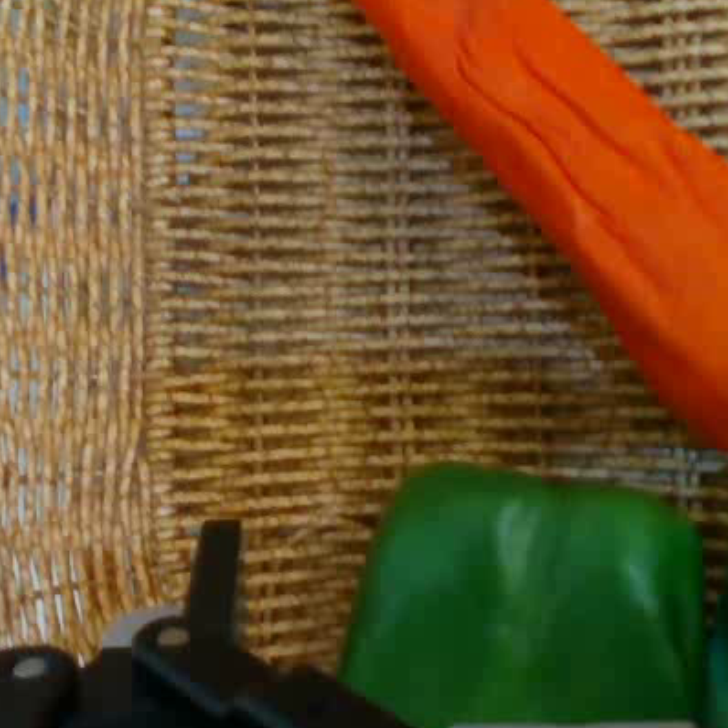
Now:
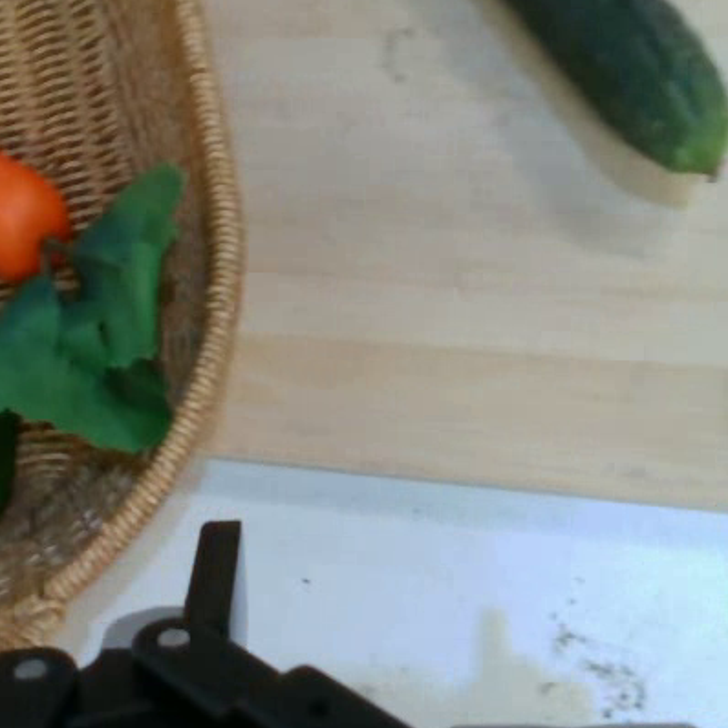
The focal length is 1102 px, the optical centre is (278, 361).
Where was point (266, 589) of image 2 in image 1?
out of view
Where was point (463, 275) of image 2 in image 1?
out of view
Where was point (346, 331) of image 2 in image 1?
out of view
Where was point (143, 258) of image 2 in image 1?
out of view
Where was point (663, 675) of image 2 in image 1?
out of view
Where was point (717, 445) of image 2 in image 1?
out of view
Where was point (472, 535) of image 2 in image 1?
out of view
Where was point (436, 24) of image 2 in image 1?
out of view
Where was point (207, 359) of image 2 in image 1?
out of view
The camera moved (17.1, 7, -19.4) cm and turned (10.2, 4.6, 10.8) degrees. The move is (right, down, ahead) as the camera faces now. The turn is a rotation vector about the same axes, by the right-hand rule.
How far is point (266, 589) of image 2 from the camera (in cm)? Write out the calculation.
Match in image 1: out of view, so can't triangulate
Estimated depth ≈ 40.0 cm
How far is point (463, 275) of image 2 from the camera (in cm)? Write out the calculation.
Match in image 1: out of view, so can't triangulate
Estimated depth ≈ 40.8 cm
